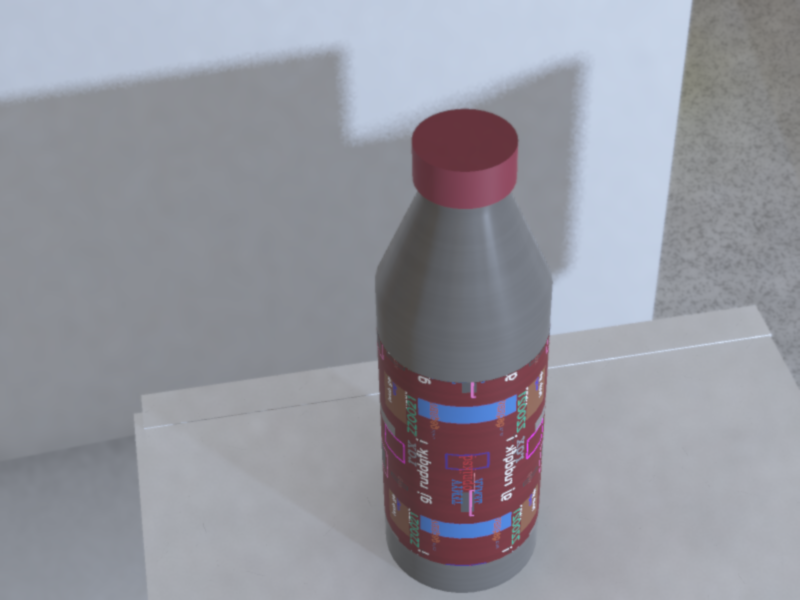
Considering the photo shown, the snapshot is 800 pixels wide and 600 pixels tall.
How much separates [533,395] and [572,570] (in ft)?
0.29

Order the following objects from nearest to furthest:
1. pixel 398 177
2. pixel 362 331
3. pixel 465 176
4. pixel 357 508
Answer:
pixel 465 176 < pixel 357 508 < pixel 398 177 < pixel 362 331

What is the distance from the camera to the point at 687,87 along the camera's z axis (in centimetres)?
260.3

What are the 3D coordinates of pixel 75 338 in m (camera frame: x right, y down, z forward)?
(-0.194, 0.023, 0.896)

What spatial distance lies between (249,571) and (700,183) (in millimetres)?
1972

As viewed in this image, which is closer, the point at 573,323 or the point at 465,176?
the point at 465,176

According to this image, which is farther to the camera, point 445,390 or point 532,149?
point 532,149

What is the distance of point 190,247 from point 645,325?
0.34 meters

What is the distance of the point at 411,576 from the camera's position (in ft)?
1.71

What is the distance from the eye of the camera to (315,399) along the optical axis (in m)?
0.59

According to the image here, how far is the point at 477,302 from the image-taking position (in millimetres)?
432

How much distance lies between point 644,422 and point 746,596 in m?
0.09

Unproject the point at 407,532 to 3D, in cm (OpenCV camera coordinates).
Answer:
(0.3, 7.8, 50.7)

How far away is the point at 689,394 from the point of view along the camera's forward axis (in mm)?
585

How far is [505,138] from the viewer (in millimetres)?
421

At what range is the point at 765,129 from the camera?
250.8 cm

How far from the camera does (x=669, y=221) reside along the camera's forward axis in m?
2.33

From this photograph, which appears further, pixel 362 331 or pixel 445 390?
pixel 362 331

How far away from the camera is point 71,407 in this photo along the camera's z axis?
36.69 inches

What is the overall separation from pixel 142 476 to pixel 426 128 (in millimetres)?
204

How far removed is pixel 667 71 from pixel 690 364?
1.062ft

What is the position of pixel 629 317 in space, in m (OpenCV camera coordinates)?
(0.154, 0.012, 1.005)

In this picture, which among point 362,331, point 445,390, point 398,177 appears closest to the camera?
point 445,390
